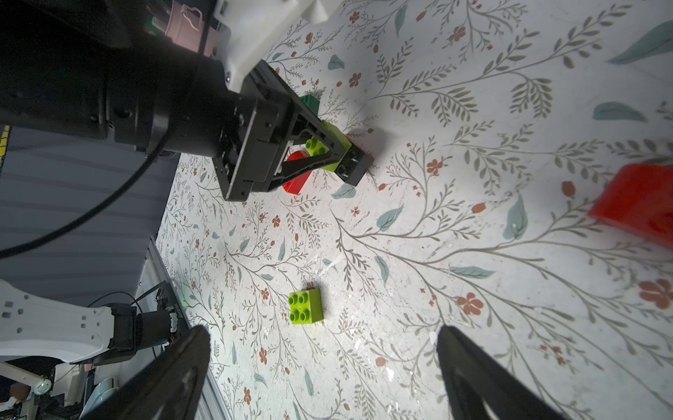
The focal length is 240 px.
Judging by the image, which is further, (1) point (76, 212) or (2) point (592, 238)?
(1) point (76, 212)

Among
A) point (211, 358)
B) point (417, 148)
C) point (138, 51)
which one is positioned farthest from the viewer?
point (211, 358)

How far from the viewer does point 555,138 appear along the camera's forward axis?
0.531ft

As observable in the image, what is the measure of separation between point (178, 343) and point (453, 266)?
18.9 centimetres

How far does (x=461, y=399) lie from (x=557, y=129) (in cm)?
17.8

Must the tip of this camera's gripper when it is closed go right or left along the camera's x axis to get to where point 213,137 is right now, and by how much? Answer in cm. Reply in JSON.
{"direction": "left", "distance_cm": 7.3}

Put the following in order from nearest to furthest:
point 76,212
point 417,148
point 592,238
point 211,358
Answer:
point 592,238
point 417,148
point 211,358
point 76,212

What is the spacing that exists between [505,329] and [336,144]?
0.18 m

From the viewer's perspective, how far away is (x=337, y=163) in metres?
0.23

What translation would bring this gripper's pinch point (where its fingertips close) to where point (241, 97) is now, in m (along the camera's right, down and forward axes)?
(-0.051, -0.111, 0.045)

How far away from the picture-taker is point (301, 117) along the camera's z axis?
0.538 feet

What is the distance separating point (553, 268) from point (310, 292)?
204 millimetres

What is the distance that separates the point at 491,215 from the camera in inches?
7.04

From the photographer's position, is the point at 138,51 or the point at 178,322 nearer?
the point at 138,51

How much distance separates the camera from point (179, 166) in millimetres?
622

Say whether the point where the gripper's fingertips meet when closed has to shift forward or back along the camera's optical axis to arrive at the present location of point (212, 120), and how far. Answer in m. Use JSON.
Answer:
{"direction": "forward", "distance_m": 0.050}

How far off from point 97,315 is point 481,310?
547mm

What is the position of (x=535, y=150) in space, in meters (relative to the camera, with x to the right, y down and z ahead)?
(0.149, -0.037, 0.168)

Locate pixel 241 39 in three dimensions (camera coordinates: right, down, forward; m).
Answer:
(-0.046, -0.084, 0.128)

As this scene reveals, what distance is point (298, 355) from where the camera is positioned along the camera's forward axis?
0.917 feet

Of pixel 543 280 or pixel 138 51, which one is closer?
pixel 138 51

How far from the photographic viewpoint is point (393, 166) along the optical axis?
9.28 inches

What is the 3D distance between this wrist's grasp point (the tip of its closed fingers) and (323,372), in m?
0.20

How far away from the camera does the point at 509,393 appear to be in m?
0.06

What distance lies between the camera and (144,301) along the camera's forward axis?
63.0 cm

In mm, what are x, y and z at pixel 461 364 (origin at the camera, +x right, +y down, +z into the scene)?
(46, 50, 80)

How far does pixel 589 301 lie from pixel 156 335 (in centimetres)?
61.2
